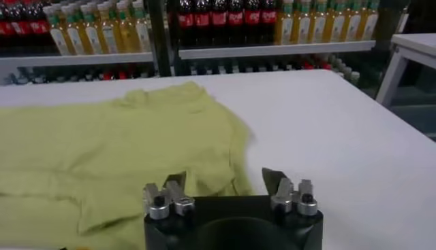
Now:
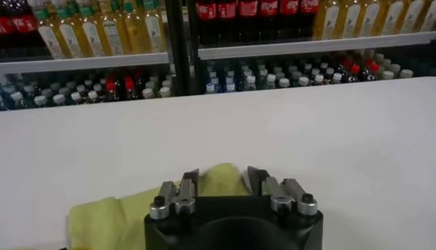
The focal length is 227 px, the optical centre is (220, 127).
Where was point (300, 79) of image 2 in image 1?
hidden
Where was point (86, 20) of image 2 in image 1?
[88, 24]
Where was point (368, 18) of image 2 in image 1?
[317, 28]
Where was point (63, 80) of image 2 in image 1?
[67, 74]
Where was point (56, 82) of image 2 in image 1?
[62, 75]
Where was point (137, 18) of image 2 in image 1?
[130, 24]
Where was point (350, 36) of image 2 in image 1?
[304, 42]
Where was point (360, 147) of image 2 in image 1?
[245, 105]
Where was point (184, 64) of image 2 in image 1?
[166, 64]
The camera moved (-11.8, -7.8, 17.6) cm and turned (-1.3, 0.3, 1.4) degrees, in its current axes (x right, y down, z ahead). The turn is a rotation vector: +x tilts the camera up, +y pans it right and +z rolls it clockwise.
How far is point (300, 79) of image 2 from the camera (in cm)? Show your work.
Same point in image 1: hidden, so can't triangulate
Estimated depth ≈ 92.0 cm
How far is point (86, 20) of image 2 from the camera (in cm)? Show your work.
Same point in image 1: (88, 24)
Lens distortion: small
Corrected for the turn = (88, 24) rotated by (1.3, -0.3, -1.4) degrees = (82, 21)
Parallax in x = 82 − 86 = -4 px, too small to triangulate
Estimated depth ≈ 76.3 cm
